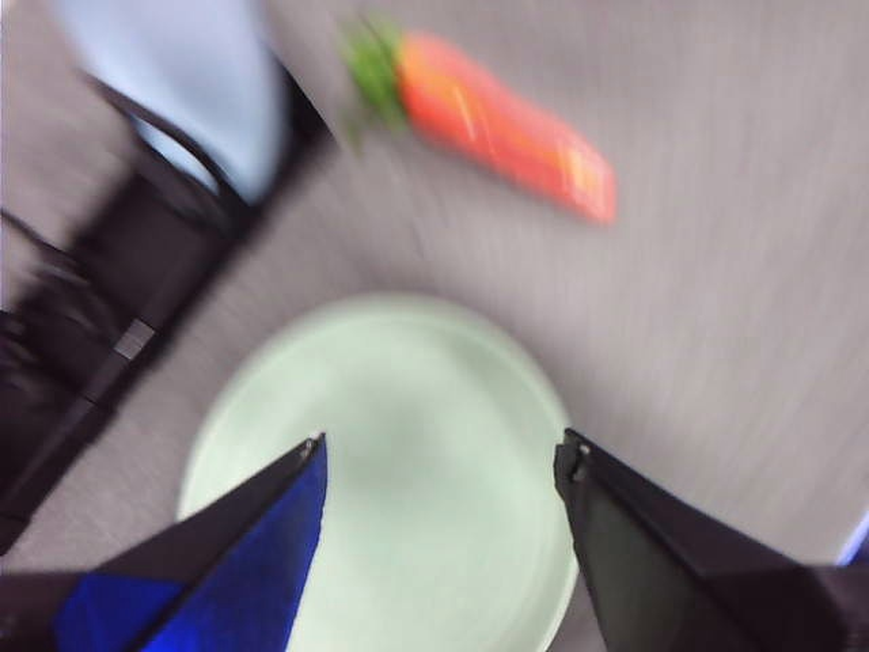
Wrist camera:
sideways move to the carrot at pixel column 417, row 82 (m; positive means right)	-0.015
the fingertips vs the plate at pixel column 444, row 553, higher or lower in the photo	higher
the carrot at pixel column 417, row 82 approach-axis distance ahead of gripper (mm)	255
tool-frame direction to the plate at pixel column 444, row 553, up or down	down
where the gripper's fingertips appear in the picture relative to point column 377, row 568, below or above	above
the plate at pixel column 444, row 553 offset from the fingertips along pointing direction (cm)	11.9
